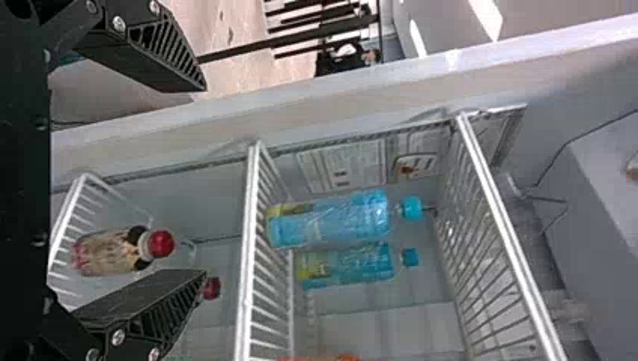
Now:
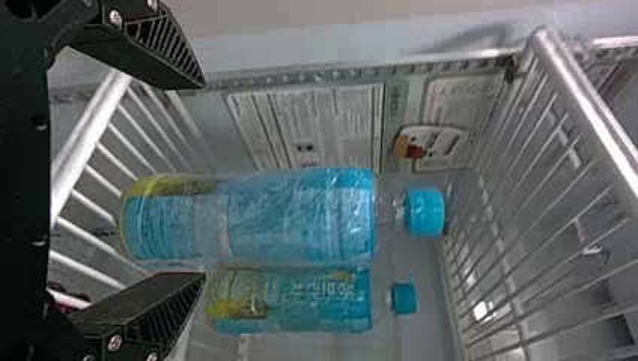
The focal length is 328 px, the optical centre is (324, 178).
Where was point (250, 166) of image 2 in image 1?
[305, 187]
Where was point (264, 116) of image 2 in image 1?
[316, 161]
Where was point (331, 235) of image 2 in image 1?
[369, 225]
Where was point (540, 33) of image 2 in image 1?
[458, 117]
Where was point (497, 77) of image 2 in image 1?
[446, 128]
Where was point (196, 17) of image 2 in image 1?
[285, 122]
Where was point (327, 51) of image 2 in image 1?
[352, 128]
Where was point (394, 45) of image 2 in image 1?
[388, 122]
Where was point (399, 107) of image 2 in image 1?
[394, 148]
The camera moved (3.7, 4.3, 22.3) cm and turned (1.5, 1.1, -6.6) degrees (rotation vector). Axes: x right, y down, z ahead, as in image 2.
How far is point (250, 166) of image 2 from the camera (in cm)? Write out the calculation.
In image 1: (305, 187)
Lens distortion: small
Corrected for the turn = (305, 187) rotated by (-1.5, -1.1, 6.6) degrees = (297, 193)
Disparity in x = 297 - 250 = 47 px
Pixels from centre = 297 - 324 = -27 px
Depth = (focal length · move right - pixels from centre · move ahead) / disparity = (328 · 3.7 - (-27) · 22.3) / 47 = (1213.6 - (-602.1)) / 47 = 1815.7 / 47 = 38.6 cm
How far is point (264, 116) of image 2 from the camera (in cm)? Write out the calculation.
In image 1: (316, 161)
Lens distortion: small
Corrected for the turn = (316, 161) rotated by (-1.5, -1.1, 6.6) degrees = (311, 168)
Disparity in y = 168 - 116 = 52 px
Pixels from centre = 168 - 178 = -10 px
Depth = (focal length · move down - pixels from centre · move ahead) / disparity = (328 · 4.3 - (-10) · 22.3) / 52 = (1410.4 - (-223)) / 52 = 1633.4 / 52 = 31.4 cm
